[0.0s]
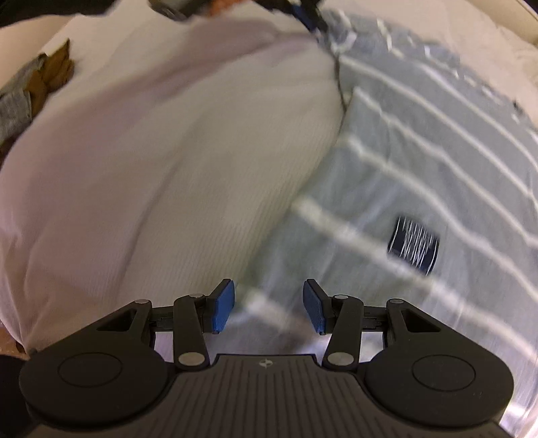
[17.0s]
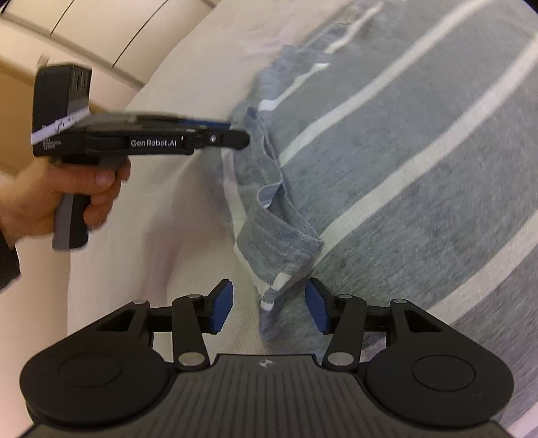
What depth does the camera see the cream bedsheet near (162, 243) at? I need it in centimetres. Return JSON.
{"estimate_cm": 27.1}
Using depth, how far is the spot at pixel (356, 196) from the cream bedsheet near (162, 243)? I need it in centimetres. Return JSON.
{"estimate_cm": 21.6}
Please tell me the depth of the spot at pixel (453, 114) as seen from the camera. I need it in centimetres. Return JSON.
{"estimate_cm": 10.6}
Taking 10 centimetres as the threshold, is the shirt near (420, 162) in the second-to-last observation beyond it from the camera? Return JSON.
{"estimate": true}
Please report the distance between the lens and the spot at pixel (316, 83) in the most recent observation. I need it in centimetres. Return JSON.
{"estimate_cm": 18.6}
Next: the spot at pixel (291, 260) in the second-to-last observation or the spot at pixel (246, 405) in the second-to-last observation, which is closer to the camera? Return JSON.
{"estimate": "spot at pixel (246, 405) in the second-to-last observation"}
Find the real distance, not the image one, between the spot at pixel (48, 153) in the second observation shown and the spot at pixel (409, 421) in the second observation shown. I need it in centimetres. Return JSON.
{"estimate_cm": 22.9}
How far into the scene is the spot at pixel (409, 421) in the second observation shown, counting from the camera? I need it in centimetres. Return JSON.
{"estimate_cm": 3.4}
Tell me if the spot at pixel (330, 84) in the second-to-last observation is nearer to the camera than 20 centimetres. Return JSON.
{"estimate": false}
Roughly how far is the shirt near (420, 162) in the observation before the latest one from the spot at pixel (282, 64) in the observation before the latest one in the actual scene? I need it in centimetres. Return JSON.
{"estimate_cm": 20.7}
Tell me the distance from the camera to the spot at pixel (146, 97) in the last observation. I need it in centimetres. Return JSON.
{"estimate_cm": 62.9}
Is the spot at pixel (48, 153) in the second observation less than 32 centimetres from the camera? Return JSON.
{"estimate": true}
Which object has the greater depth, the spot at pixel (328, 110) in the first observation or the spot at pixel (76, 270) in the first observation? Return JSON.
{"estimate": "spot at pixel (328, 110) in the first observation"}
